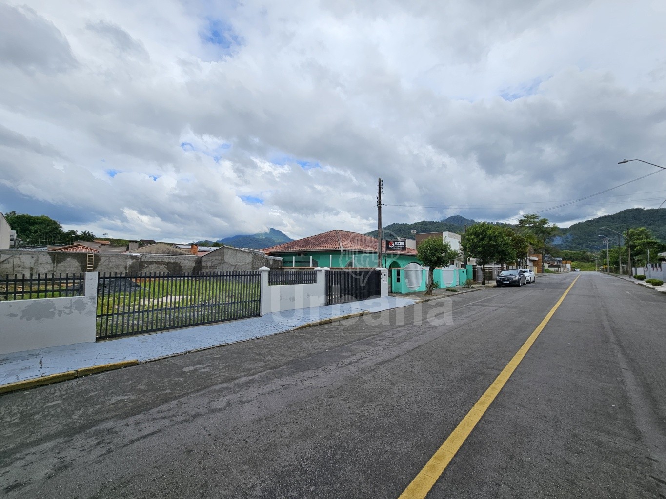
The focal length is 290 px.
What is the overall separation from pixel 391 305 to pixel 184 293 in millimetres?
8992

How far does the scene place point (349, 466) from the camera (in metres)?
2.57

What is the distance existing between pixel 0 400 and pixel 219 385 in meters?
3.01

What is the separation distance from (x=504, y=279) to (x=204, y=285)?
2727 cm

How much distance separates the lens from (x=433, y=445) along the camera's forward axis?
2.86 meters

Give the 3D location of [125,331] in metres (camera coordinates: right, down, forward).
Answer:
(-5.23, 2.07, 7.36)

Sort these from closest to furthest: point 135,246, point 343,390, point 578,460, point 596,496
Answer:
point 596,496 → point 578,460 → point 343,390 → point 135,246

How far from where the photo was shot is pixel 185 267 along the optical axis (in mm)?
25250

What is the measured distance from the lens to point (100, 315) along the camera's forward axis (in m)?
7.03

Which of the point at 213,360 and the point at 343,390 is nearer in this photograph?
the point at 343,390

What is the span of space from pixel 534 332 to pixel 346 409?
6812 millimetres

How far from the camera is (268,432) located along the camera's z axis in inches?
124

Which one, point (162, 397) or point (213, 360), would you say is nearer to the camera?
point (162, 397)

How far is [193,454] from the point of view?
2830 millimetres

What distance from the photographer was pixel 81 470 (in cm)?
264

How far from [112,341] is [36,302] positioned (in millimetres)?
1637

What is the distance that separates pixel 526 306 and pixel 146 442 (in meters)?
14.7

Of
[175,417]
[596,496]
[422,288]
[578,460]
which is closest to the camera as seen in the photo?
[596,496]

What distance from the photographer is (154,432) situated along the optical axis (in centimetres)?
322

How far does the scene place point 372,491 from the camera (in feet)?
7.43

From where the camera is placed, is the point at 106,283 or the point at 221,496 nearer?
the point at 221,496

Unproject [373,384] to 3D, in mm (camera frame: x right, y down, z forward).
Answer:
(607, 2046, 4438)

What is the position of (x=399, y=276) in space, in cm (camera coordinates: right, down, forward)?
(424, 170, 1867)
